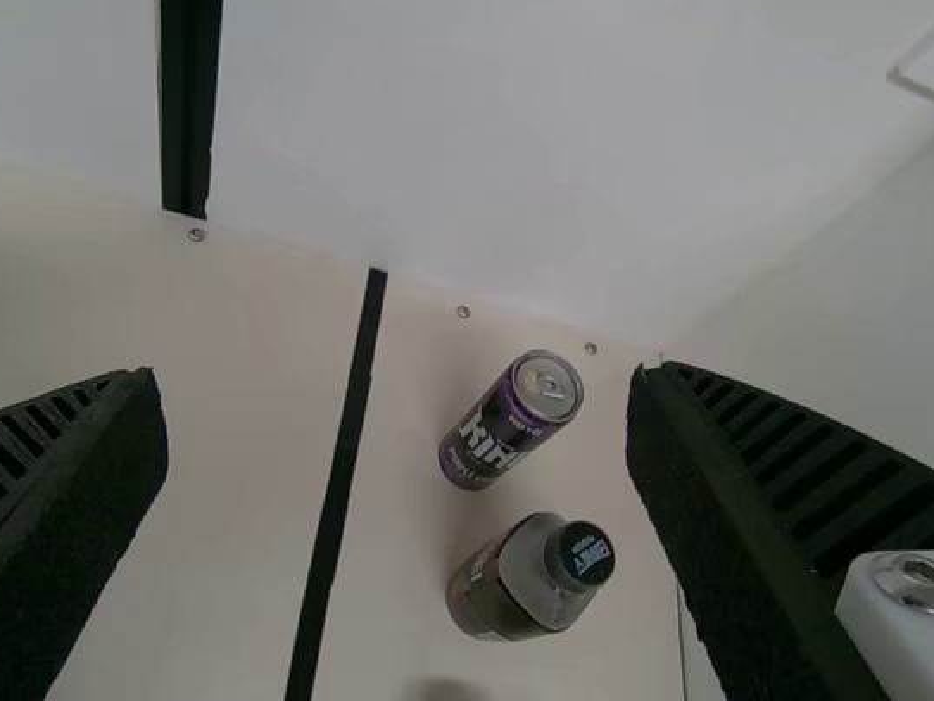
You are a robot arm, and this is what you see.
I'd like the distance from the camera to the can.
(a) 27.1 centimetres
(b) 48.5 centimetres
b
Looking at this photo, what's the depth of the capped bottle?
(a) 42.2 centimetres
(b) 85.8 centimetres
a
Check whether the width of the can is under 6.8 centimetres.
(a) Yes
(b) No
a
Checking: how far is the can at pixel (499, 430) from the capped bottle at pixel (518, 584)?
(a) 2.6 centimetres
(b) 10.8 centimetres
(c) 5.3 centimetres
b
